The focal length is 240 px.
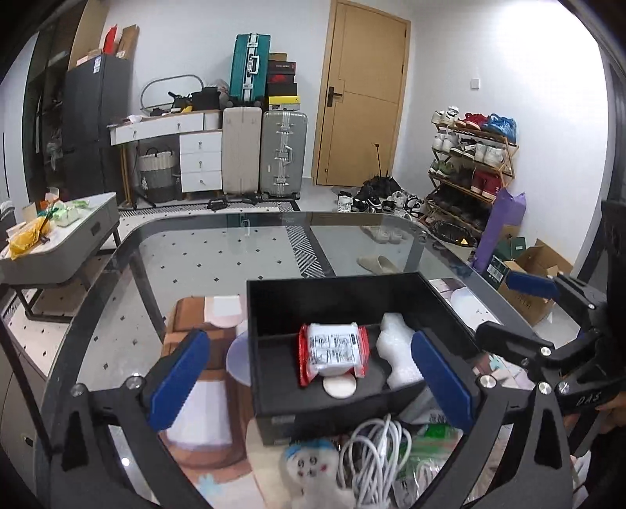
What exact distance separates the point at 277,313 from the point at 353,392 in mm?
102

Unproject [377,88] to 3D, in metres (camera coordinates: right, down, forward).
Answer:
(0.692, -1.806, 1.985)

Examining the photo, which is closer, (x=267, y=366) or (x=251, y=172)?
(x=267, y=366)

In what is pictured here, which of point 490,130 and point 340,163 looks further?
point 340,163

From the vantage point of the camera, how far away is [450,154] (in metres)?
1.41

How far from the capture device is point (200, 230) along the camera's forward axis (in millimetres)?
488

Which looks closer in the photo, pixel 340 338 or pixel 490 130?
pixel 340 338

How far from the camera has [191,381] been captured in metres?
0.08

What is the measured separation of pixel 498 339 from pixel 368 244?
1.360 ft

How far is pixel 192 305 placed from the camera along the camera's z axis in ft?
0.86

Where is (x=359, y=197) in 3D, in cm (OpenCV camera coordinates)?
(41.5, -54.8, 201.0)

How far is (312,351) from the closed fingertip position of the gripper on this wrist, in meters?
0.09

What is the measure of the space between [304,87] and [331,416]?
2.46 meters

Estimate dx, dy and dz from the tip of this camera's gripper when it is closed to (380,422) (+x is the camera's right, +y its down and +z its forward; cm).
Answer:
(4.9, 8.0, 0.7)

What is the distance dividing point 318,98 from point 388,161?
107.0 centimetres

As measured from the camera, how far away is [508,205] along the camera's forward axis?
40.35 inches

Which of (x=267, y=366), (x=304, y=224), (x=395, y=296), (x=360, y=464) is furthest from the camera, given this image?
(x=304, y=224)

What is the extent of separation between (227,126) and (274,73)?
608 millimetres

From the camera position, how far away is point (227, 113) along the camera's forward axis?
1469 millimetres

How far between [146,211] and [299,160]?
1.31 meters

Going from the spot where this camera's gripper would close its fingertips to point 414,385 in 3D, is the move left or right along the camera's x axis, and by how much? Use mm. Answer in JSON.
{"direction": "right", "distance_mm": 65}

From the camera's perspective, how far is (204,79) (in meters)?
1.52

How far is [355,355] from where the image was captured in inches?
7.88

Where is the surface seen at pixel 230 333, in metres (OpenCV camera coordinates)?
(-0.087, 0.077, 0.237)

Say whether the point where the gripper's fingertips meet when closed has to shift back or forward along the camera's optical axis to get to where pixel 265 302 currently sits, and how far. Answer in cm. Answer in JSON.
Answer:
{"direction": "forward", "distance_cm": 8.1}

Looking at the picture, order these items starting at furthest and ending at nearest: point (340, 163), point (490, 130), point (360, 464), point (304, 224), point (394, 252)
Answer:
point (340, 163), point (490, 130), point (304, 224), point (394, 252), point (360, 464)

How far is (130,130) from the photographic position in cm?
127.1
